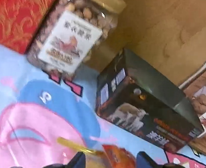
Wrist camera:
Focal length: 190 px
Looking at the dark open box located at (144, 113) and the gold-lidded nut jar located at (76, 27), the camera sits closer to the gold-lidded nut jar.
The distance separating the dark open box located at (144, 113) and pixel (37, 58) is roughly 186 mm.
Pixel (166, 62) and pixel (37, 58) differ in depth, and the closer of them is pixel (37, 58).
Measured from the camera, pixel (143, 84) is 274 mm away.
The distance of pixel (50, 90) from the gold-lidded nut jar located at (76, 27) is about 96 mm.
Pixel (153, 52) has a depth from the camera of 432 mm.
